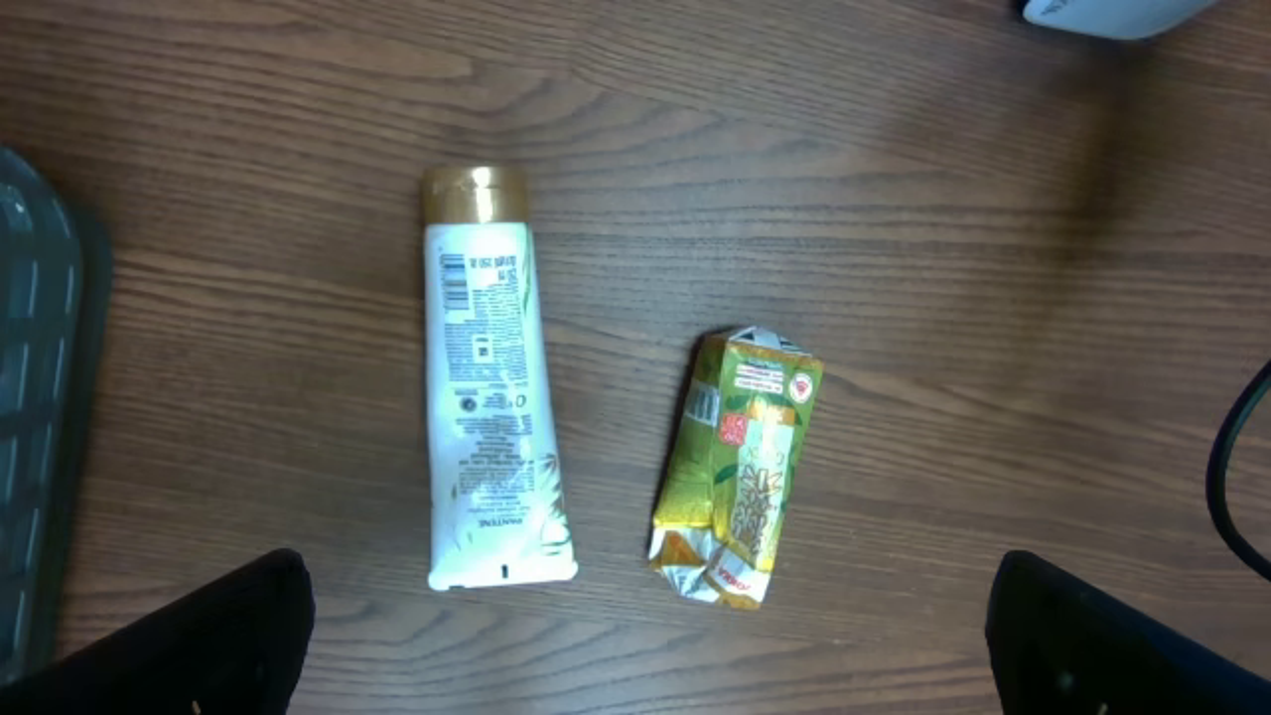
Is it accurate to tell a viewer of this photo that the barcode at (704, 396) sits on the left side of the white tube?
no
If the wrist camera were rolled a full turn about its viewing axis before the shot, which side of the barcode would the white tube appear on, left or right?
left
Using screen coordinates where y increases downward, is the dy needed to move a cursor from the barcode to the white tube negative or positive?
positive
After turning the picture upside down, would the barcode end up nearer the bottom edge than the white tube?
yes
